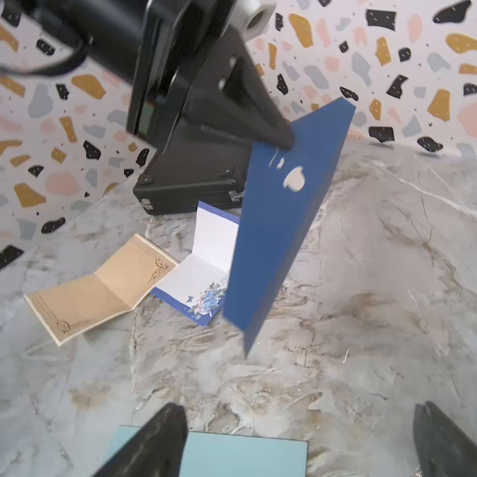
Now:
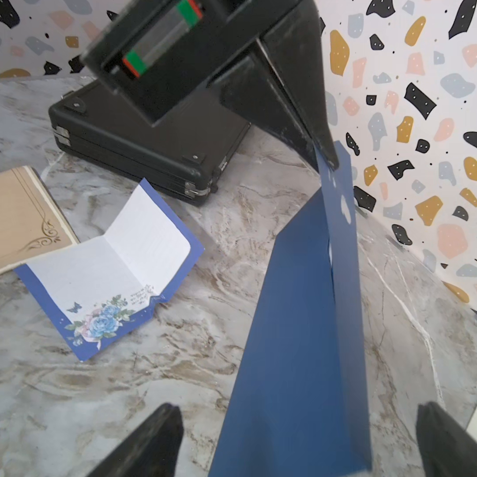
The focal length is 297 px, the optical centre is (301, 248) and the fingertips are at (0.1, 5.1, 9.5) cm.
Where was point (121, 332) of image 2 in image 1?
[221, 302]
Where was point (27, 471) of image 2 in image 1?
[195, 393]
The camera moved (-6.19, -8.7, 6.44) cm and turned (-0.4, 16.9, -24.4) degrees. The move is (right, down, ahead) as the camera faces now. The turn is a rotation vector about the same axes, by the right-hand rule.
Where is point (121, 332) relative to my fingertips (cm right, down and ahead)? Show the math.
Match in image 1: (221, 302)
Lens distortion: small
With the camera's turn undone = (221, 302) rotated by (0.4, -16.9, 24.4) degrees = (100, 244)
Shift in y = 244 - 332 = -88 px
Pixels from centre = 244 - 248 = -4 px
Depth = (focal length × move down - pixels from centre × move ahead) / shift = (297 × (-8.7) - (-4) × 6.44) / (-88) = (-2583.9 - (-25.76)) / (-88) = -2558.14 / (-88) = 29.1 cm
Right of the camera ≈ -17.7 cm
Down from the camera ≈ 7.7 cm
From the fingertips = (right, down, depth) - fingertips = (-17.7, 7.7, 29.1) - (0.1, 5.1, 9.5) = (-17.8, 2.6, 19.6) cm
Between the fingers? no
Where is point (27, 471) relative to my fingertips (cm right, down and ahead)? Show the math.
Match in image 1: (195, 393)
Lens distortion: small
With the camera's turn undone = (195, 393) rotated by (0.4, -16.9, 24.4) degrees = (18, 331)
Shift in y = 331 - 471 = -140 px
Pixels from centre = 331 - 248 = 83 px
Depth = (focal length × move down - pixels from centre × move ahead) / shift = (297 × (-8.7) - 83 × 6.44) / (-140) = (-2583.9 - 534.52) / (-140) = -3118.42 / (-140) = 22.3 cm
Right of the camera ≈ -20.6 cm
Down from the camera ≈ 15.6 cm
From the fingertips = (right, down, depth) - fingertips = (-20.6, 15.6, 22.3) - (0.1, 5.1, 9.5) = (-20.7, 10.5, 12.8) cm
Between the fingers? no
